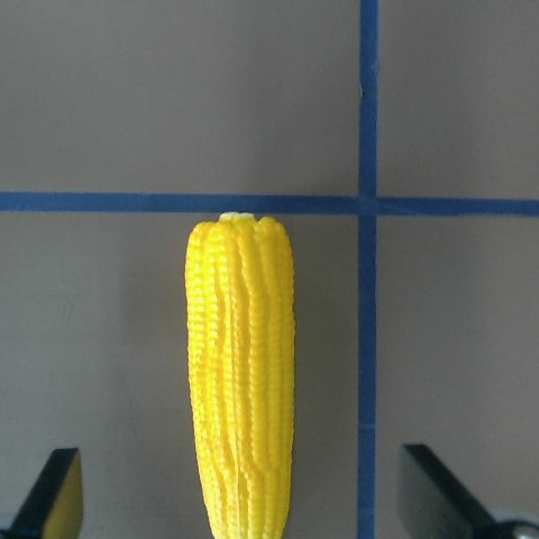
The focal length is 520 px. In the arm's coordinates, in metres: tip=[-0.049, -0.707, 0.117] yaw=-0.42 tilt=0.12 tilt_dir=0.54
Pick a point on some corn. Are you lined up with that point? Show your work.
Corn: pixel (238, 266)
Going straight down, the gripper lands at: (211, 398)
Error right in the image ≈ 0.012 m
Error up in the image ≈ 0.060 m
Image right, in the arm's axes = (cos(yaw), sin(yaw)) = (cos(-0.42), sin(-0.42)) = (0.913, -0.408)
Image up, in the arm's axes = (-sin(yaw), cos(yaw)) = (0.408, 0.913)
Move = error right × image right + error up × image up = 0.012 × (0.913, -0.408) + 0.060 × (0.408, 0.913) = (0.035, 0.050) m
New position = tip + move = (-0.049, -0.707) + (0.035, 0.050) = (-0.014, -0.657) m
Distance to move = √(0.035² + 0.050²) = 0.061 m
Lined up (within 0.02 m)? 0.061 ≥ 0.02, so no
